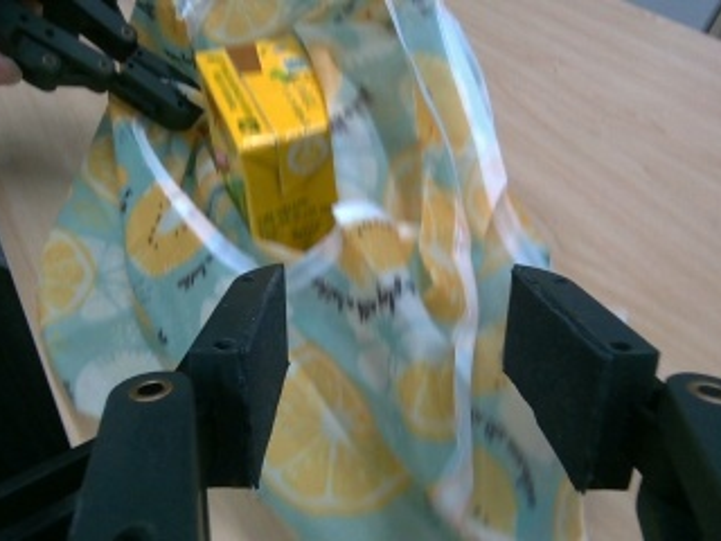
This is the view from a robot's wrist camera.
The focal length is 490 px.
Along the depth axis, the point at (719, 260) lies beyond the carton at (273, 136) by 122 mm.
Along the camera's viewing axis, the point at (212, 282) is 177 mm out.
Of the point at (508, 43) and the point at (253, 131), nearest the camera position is the point at (253, 131).
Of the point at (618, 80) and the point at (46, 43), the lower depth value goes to the point at (46, 43).
